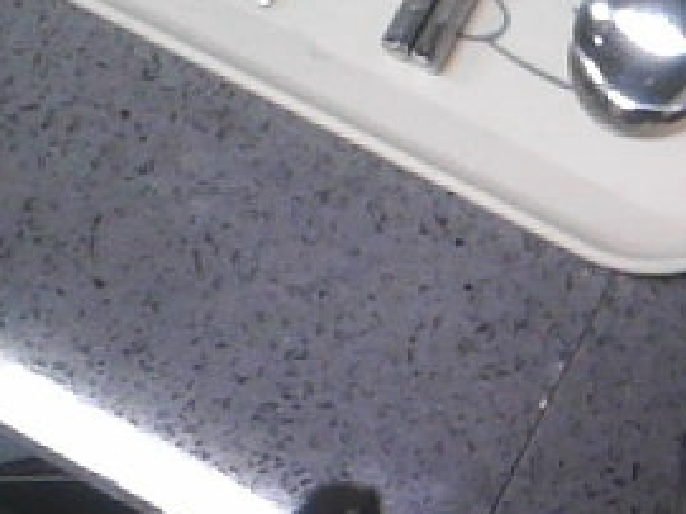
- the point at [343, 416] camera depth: 0.277 m
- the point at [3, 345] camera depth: 0.292 m
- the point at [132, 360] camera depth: 0.287 m
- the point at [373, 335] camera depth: 0.279 m
